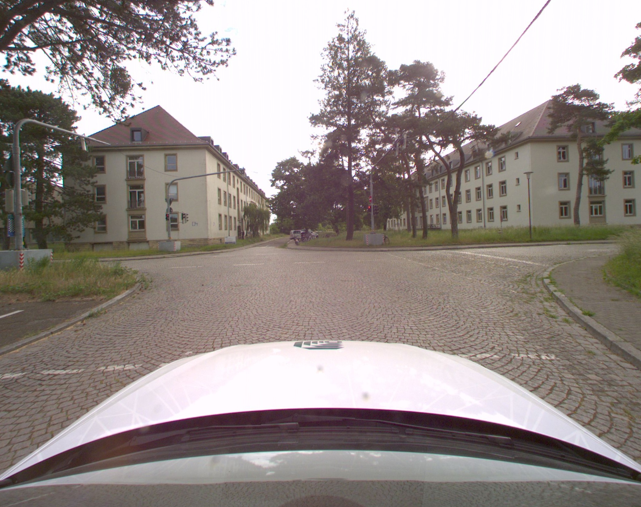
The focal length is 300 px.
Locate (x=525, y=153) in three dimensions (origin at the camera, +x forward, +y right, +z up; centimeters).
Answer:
(3755, 2620, 1266)

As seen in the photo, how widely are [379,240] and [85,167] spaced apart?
30294 millimetres

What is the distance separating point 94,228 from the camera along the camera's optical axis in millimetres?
29940

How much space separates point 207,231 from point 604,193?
162 ft

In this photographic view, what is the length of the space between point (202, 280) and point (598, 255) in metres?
16.4

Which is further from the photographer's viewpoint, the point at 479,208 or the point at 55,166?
the point at 479,208

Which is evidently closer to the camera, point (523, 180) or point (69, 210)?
point (69, 210)

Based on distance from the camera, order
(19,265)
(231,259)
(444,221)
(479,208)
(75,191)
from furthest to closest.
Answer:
(444,221), (479,208), (75,191), (231,259), (19,265)

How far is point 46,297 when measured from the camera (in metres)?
6.83

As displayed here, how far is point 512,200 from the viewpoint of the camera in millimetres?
40571

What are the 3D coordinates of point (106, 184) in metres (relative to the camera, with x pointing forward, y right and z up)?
(33.56, -25.17, 8.01)

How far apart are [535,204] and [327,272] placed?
124 ft

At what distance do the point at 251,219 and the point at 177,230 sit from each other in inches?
779

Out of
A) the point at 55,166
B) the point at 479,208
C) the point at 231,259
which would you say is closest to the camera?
the point at 231,259

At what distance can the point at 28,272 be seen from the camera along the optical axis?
9.60 meters

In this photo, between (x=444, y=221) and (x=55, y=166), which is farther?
(x=444, y=221)

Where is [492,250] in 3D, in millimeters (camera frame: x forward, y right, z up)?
(18083, 10310, 224)

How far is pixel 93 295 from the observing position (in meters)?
7.15

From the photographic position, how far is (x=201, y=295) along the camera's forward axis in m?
7.35

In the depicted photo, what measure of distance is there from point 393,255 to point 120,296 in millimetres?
13288

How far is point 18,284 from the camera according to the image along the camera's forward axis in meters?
7.68

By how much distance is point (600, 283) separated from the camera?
7.52m

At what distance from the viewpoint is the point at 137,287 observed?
8491 mm
